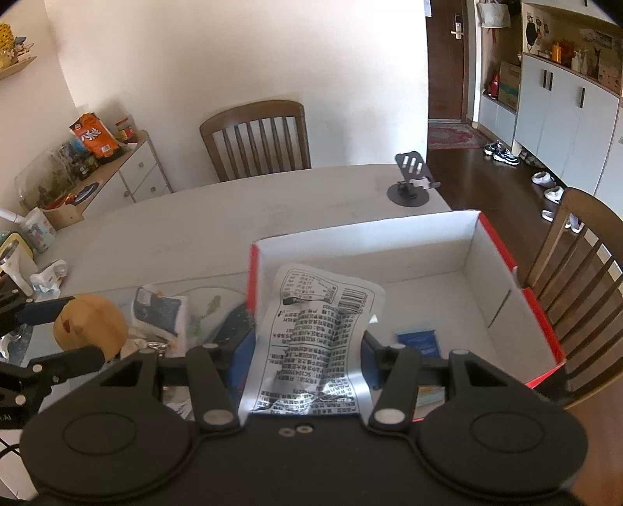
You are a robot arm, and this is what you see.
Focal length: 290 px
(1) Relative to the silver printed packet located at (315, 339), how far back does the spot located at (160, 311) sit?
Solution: ~0.209 m.
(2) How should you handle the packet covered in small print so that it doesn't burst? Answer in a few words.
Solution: Grip it gently, without puncturing it.
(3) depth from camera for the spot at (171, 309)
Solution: ~0.337 m.
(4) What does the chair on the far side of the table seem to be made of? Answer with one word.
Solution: Wood
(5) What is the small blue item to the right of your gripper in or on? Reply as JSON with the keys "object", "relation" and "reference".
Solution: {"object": "small blue item", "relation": "in", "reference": "white box with red edges"}
